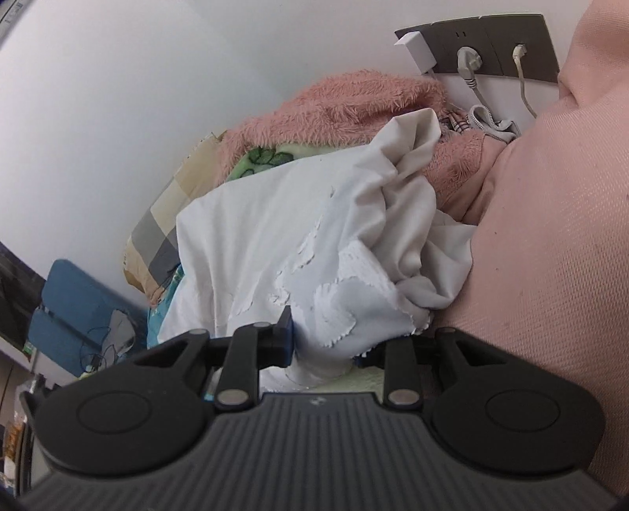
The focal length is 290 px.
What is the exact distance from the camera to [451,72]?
335 millimetres

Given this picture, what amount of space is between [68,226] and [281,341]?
1.559 metres

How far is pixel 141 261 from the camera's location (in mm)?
1056

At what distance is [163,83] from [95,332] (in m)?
1.341

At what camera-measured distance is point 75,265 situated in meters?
1.138

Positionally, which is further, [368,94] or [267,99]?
[267,99]

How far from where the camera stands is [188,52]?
94.0 centimetres

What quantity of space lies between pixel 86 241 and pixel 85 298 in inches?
12.98

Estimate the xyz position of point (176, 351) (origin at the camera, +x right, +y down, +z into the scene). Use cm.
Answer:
(-4.5, 3.3, 8.0)

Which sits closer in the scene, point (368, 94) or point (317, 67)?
point (368, 94)

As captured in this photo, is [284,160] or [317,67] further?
[317,67]

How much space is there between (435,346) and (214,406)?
0.068 m

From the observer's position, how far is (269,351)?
91 mm

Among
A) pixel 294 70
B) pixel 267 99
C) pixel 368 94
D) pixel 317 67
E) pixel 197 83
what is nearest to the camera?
pixel 368 94

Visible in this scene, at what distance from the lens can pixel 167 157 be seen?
1117 millimetres

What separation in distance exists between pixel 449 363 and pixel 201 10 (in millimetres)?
1306

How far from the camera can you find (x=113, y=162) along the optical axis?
1.024 metres

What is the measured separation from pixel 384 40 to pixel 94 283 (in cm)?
163.3

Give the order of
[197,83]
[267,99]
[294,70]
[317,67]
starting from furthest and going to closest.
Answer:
[267,99]
[197,83]
[294,70]
[317,67]

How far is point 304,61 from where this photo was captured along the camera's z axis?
2.385ft

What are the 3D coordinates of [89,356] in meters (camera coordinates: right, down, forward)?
(-1.298, 0.630, 1.171)

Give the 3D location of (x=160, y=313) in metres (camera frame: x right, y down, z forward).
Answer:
(-0.598, 0.257, 0.955)

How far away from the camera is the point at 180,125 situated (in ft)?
3.536
